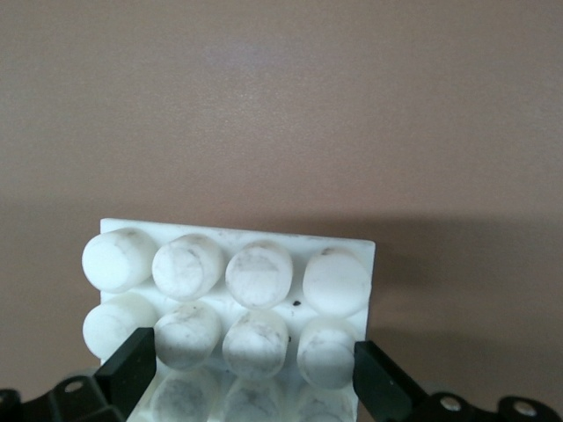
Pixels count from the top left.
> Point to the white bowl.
This image doesn't seem to have a white bowl in it.
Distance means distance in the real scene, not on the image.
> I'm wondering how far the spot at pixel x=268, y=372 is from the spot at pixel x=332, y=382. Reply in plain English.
They're about 2.5 cm apart.
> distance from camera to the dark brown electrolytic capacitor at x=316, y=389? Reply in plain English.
I'd need a view that shows the dark brown electrolytic capacitor, and this one doesn't.
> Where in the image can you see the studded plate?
x=237, y=290
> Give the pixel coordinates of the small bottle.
There isn't a small bottle in this view.
